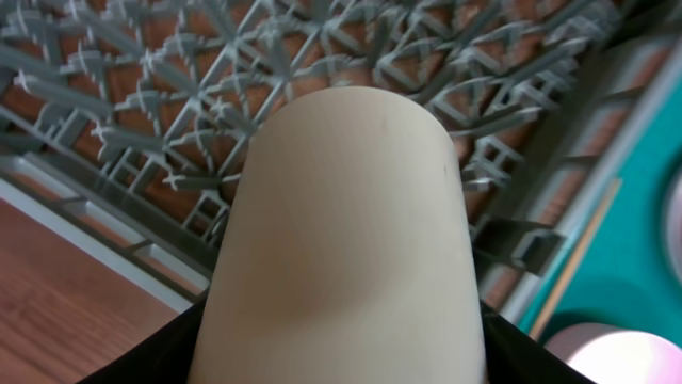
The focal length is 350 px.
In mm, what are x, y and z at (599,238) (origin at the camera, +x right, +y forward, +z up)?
(230, 306, -41)

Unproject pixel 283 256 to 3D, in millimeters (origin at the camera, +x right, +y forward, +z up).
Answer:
(-11, 67, -12)

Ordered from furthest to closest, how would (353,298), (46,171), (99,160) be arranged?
1. (99,160)
2. (46,171)
3. (353,298)

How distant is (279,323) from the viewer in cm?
6.0

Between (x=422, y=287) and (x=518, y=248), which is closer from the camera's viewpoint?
(x=422, y=287)

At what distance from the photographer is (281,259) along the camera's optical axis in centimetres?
6.7

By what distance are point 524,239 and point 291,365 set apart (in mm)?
218

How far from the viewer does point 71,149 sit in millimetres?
274

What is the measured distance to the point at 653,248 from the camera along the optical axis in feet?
1.009

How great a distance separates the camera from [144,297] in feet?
0.980

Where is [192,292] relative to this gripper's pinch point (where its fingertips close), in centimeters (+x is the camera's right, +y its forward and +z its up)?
(-9.0, 11.5, -2.7)

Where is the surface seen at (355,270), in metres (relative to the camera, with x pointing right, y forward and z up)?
(0.002, 0.064, -0.014)

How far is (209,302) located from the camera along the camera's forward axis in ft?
0.249

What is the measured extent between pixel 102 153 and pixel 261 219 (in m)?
0.269

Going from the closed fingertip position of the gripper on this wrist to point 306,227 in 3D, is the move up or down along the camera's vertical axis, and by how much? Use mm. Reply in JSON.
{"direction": "up", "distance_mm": 27}

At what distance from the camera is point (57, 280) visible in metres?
0.296

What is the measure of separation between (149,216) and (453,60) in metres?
0.272

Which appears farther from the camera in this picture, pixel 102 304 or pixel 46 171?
pixel 102 304

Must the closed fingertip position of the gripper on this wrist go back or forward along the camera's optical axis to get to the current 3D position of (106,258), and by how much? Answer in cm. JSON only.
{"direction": "forward", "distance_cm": 10.1}

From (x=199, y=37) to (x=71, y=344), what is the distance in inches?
11.19

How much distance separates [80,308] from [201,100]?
21.0 cm

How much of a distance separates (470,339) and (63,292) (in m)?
0.356

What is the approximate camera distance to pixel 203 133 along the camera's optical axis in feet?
0.922

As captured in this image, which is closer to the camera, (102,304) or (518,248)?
(518,248)

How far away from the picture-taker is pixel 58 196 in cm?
21.3

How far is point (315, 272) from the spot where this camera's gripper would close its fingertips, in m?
0.037

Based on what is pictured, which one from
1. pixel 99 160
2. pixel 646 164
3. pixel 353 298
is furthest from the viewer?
pixel 646 164
